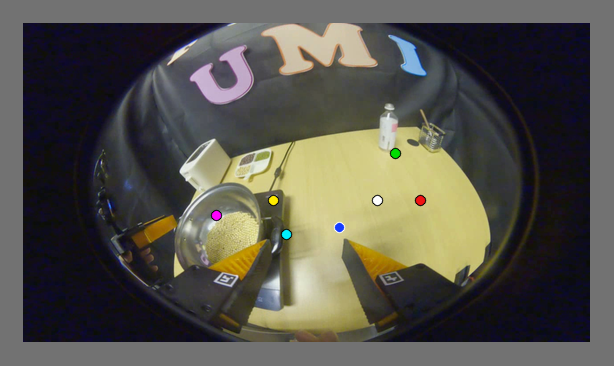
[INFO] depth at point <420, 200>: 29.6cm.
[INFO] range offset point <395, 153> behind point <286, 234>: 9.9cm.
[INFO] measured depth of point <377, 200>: 33.8cm.
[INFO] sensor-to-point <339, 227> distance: 31.6cm.
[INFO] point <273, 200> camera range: 34.6cm.
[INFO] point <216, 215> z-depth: 32.6cm.
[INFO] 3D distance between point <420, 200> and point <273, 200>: 39.2cm.
